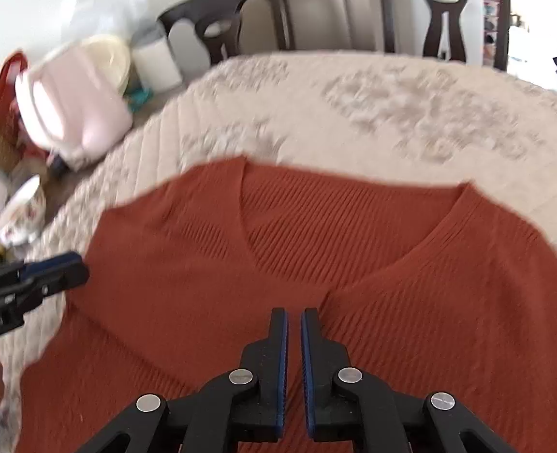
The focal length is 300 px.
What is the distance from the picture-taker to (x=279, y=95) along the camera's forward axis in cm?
35.8

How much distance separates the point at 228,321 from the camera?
0.533ft

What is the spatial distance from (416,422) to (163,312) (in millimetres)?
161

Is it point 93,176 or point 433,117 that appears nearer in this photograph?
point 433,117

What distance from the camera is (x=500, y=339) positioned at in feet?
0.36

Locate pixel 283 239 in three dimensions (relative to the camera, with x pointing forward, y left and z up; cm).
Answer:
(19.3, -0.3, -0.9)

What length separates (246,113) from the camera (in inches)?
13.62

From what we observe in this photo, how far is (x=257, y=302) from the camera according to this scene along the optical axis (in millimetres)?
166

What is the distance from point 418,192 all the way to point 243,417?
0.18 meters

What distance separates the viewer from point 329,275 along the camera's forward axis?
0.17 meters

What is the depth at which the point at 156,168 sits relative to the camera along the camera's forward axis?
32.0 cm

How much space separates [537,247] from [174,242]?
0.25 m

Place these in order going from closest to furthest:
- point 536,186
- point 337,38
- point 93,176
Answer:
point 536,186, point 93,176, point 337,38

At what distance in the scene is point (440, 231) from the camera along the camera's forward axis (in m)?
0.16

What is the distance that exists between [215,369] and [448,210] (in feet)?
0.56

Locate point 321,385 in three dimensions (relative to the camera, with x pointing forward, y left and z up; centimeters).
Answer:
(7.2, -1.1, -4.3)

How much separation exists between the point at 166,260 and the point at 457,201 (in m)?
0.20

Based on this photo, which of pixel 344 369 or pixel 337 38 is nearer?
pixel 344 369

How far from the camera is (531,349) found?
98 mm

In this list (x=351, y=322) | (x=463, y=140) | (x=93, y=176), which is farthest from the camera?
(x=93, y=176)

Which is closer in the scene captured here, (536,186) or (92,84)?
(536,186)

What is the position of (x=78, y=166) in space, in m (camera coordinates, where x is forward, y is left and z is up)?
(0.407, 0.332, 0.104)

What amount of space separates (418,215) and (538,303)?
96 millimetres
